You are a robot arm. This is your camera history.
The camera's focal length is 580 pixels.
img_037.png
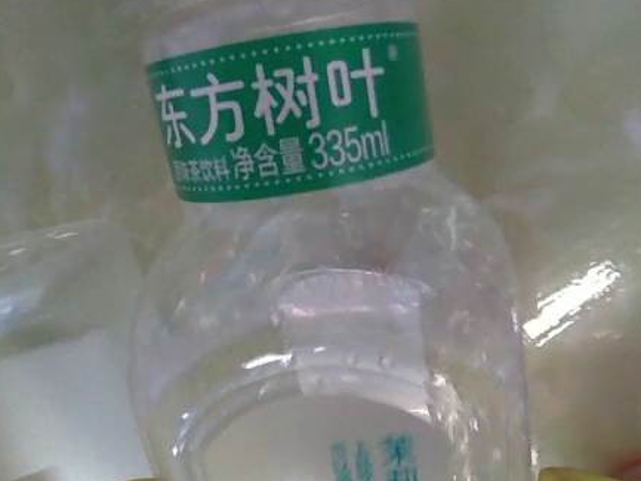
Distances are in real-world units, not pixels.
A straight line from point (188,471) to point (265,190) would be 4.4 centimetres long.
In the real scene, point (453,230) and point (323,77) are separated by 4.6 centimetres, point to point.
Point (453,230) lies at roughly 11.7 centimetres from the camera.
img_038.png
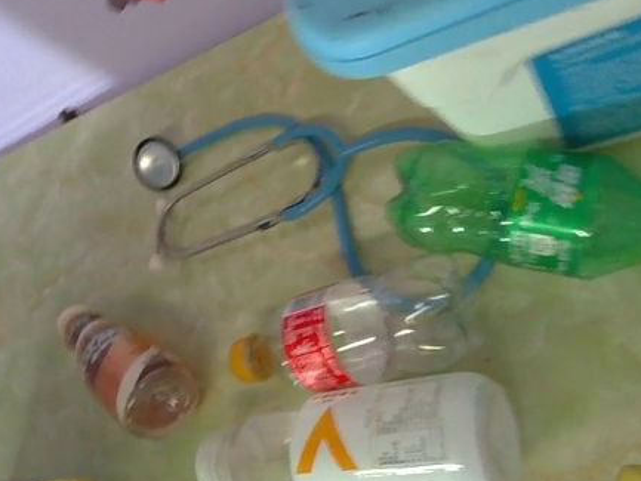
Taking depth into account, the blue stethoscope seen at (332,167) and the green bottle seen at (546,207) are 18.0 centimetres apart.
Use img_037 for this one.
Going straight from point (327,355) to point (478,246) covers 5.0 centimetres.
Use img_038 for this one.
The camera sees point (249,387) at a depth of 40.2 centimetres.
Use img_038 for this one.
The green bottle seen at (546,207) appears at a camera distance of 26.2 centimetres.
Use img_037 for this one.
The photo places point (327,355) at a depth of 8.5 centimetres.
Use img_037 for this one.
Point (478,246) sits 12.0 centimetres from the camera.
